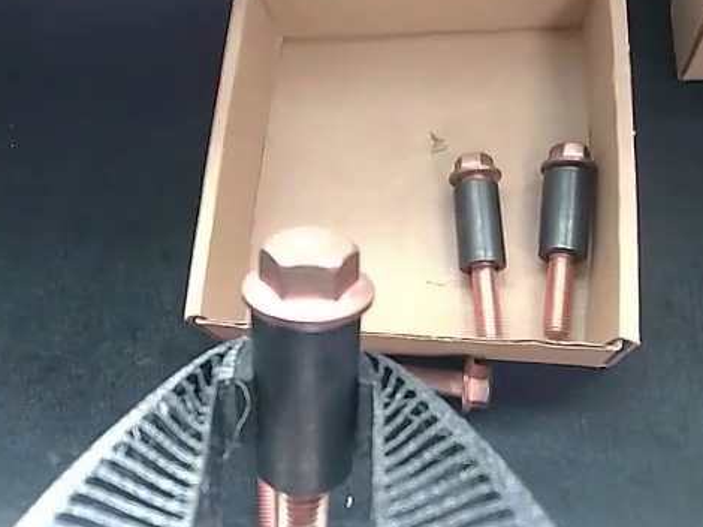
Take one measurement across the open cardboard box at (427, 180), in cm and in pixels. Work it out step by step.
Real size: about 15.7 cm
Opposite edges: (204, 180), (636, 180)
Size in pixels = 636 - 204 = 432 px
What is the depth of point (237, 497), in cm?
26.3
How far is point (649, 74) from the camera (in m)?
0.278
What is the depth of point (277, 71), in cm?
31.1
